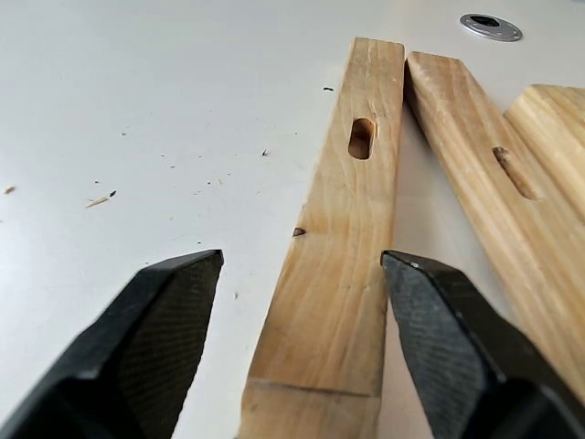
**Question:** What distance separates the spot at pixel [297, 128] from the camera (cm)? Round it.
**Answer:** 16

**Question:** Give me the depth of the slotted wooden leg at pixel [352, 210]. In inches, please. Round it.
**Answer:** 4

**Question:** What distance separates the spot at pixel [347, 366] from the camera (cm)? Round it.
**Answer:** 8

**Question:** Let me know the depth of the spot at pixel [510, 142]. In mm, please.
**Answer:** 131

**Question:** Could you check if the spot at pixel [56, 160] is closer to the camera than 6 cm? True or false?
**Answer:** False.

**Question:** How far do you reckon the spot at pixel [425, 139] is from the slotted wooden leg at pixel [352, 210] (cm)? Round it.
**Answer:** 9

